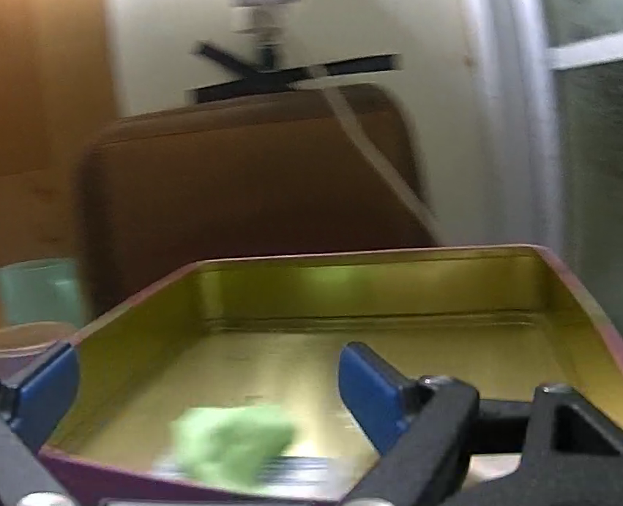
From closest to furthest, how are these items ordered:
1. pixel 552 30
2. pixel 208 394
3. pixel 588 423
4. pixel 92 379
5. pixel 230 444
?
1. pixel 588 423
2. pixel 230 444
3. pixel 92 379
4. pixel 208 394
5. pixel 552 30

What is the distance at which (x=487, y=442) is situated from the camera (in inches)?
3.64

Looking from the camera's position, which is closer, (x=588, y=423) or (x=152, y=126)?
(x=588, y=423)

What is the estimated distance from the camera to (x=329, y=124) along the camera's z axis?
1.838ft

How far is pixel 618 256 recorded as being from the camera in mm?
480

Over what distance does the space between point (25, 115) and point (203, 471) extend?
47.6cm

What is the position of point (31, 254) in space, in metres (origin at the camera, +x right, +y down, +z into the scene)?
(-0.316, 0.004, 0.564)

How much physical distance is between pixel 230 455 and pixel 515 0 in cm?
55.5

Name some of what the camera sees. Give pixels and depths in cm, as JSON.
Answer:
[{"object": "gold tin tray", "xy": [581, 311], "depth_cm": 29.6}, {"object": "green cloth", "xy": [230, 439], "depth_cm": 24.3}]

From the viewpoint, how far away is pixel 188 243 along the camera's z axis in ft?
1.817

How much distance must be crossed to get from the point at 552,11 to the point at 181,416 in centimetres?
52.4

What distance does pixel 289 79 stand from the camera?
22.39 inches

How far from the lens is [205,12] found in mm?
543

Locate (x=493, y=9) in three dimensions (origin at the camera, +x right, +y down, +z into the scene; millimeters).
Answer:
(219, -269, 555)

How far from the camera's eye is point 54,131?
0.540 m

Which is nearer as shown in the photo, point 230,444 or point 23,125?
point 230,444

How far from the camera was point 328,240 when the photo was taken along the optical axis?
22.75 inches

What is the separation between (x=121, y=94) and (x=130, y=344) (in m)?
0.306
